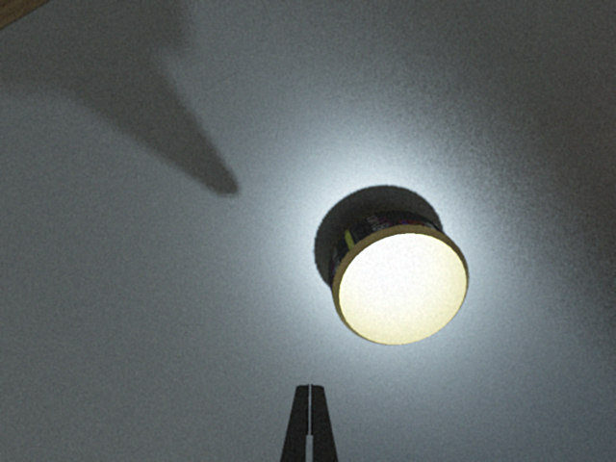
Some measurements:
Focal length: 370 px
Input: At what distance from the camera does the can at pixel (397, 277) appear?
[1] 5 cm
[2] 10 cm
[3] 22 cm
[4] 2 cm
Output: [3] 22 cm
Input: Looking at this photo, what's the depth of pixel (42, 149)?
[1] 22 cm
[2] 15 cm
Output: [1] 22 cm
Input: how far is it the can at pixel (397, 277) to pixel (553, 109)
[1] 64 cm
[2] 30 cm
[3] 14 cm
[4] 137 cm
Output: [3] 14 cm
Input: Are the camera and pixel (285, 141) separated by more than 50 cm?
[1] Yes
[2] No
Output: [2] No
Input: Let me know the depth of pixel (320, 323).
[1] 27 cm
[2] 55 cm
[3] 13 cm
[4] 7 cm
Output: [1] 27 cm
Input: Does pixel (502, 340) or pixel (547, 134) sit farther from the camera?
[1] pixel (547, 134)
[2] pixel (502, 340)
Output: [2] pixel (502, 340)
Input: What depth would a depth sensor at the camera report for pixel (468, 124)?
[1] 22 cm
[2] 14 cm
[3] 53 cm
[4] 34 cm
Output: [1] 22 cm
